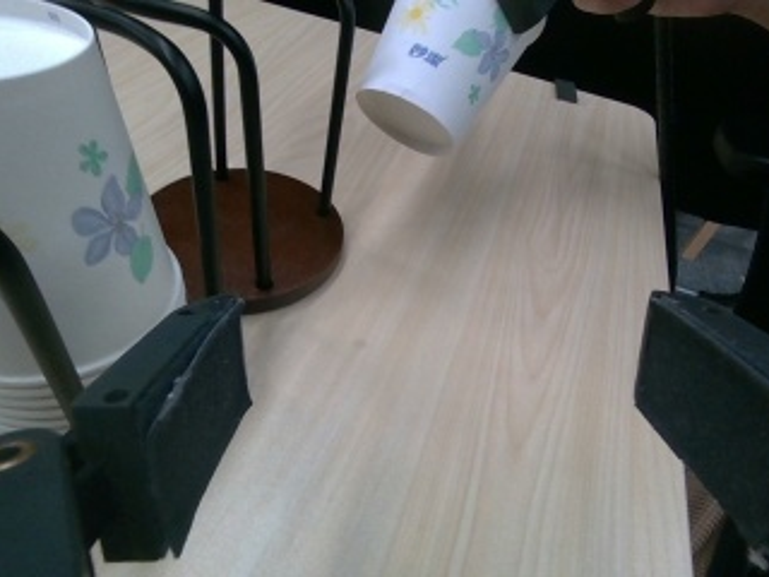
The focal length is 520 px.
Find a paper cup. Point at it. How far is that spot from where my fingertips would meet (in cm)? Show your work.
Where the fingertips would meet: pixel (436, 323), depth ~ 11.4 cm
Paper cup: pixel (450, 49), depth ~ 22.0 cm
Forward = object depth - fingertip depth = 22.0 - 11.4 = 10.6 cm
Right of the fingertips ~ 1.5 cm
Down from the fingertips ~ -10.9 cm
Straight-line distance = sqrt(forward**2 + right**2 + down**2) = sqrt(10.6**2 + 1.5**2 + (-10.9)**2) = 15.3 cm
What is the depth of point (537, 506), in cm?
19.8
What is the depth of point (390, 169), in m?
0.354
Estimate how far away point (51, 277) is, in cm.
12.7
